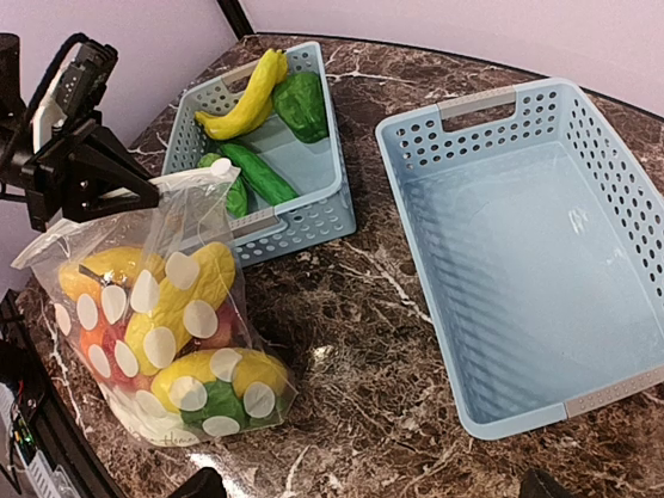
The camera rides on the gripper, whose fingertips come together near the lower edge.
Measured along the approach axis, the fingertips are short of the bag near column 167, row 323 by 0.16 m.
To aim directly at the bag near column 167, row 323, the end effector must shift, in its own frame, down.
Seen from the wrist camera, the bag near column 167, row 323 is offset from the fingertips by 0.14 m left.
